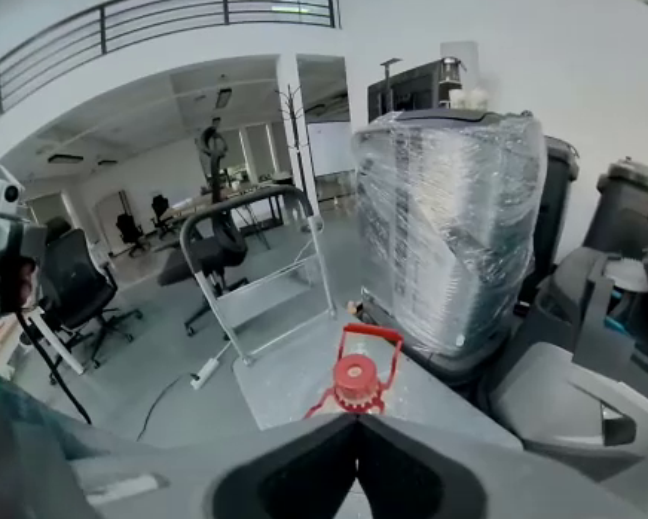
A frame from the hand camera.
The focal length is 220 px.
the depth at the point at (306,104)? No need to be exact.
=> Estimated at 272 inches.
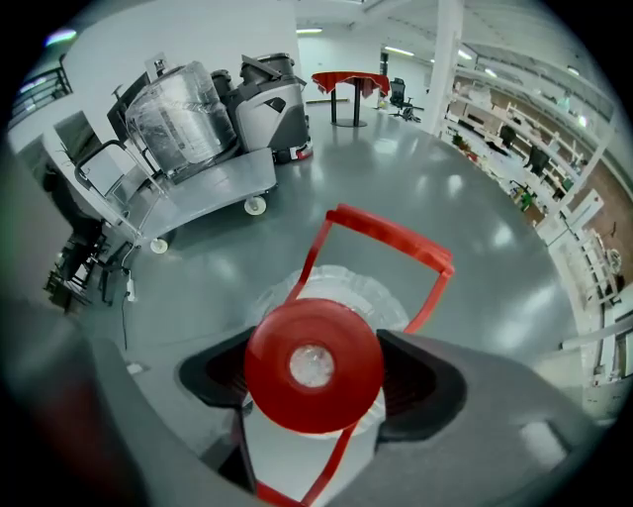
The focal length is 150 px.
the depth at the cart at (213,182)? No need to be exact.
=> Estimated at 31 inches.
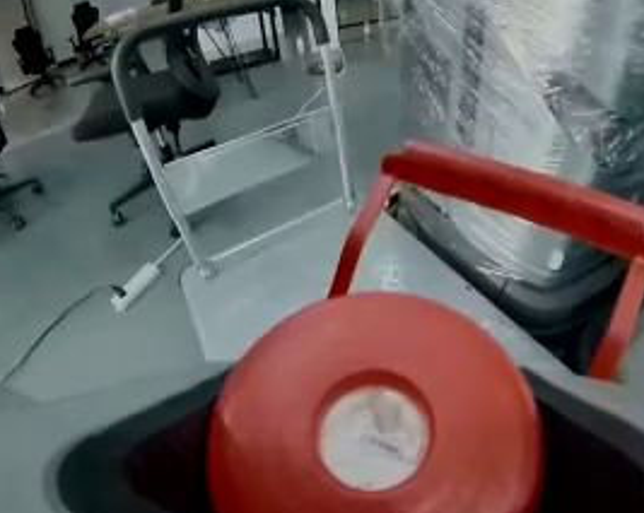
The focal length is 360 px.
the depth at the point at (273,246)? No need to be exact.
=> Estimated at 43 inches.
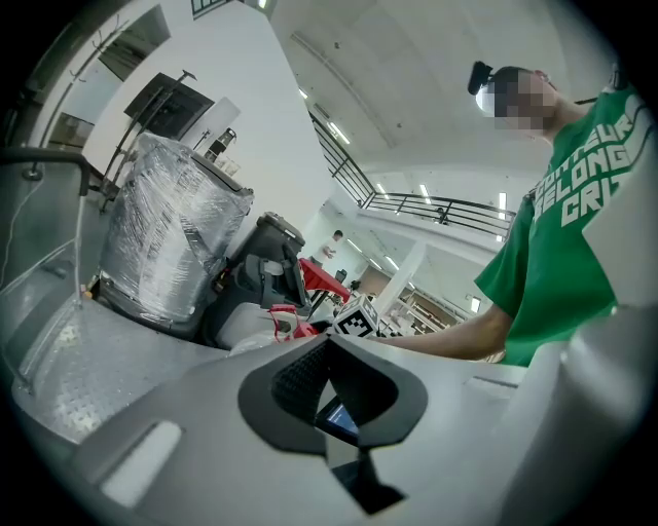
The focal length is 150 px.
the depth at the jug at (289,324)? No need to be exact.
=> Estimated at 38 inches.
